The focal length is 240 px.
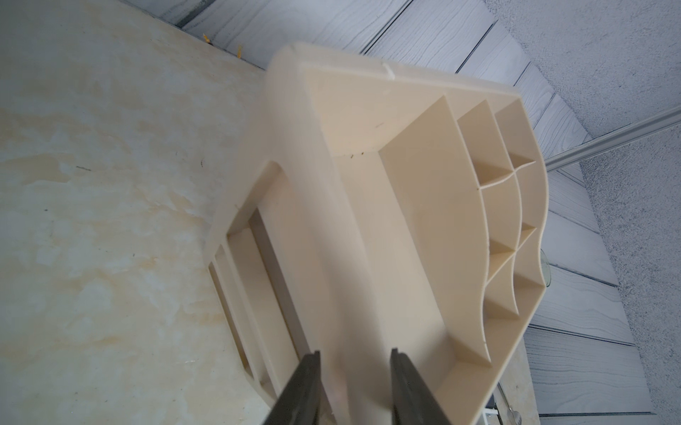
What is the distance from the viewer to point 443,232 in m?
0.141

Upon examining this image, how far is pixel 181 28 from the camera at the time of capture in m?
0.342

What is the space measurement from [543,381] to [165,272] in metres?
0.935

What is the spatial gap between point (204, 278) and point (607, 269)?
2.894ft

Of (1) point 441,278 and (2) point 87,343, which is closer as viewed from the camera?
(1) point 441,278

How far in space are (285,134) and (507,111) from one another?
18.7 cm

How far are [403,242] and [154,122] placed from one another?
330 mm

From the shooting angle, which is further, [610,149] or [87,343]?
[610,149]

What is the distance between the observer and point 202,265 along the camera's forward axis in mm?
283

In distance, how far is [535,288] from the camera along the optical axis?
199 millimetres

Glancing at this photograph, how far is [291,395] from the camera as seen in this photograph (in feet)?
0.224

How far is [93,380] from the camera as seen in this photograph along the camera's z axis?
21.6cm

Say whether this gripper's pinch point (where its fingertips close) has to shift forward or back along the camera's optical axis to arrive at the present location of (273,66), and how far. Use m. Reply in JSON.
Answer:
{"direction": "back", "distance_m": 0.025}

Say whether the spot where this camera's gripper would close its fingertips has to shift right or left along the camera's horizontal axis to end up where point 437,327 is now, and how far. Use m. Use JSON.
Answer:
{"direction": "right", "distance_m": 0.056}

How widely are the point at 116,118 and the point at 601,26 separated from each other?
68.7 centimetres

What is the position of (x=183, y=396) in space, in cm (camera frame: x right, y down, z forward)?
(-17.2, 16.7, 24.7)

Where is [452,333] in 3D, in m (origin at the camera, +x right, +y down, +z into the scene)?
(0.066, 0.065, 0.152)

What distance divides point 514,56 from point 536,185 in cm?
36.7

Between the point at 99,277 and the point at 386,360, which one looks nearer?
the point at 386,360

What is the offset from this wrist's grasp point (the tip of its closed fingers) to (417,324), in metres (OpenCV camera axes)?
(0.041, 0.006, 0.049)

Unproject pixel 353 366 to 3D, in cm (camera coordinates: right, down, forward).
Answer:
(0.1, 4.4, 7.8)

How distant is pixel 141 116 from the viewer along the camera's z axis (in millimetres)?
283

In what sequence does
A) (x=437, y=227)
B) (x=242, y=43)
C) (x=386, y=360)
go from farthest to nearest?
(x=242, y=43), (x=437, y=227), (x=386, y=360)

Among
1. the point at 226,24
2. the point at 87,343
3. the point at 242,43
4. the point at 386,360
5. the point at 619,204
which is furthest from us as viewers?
the point at 619,204

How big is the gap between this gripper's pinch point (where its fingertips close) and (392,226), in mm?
78

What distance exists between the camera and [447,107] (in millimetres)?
121

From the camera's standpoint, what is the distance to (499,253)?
0.540ft
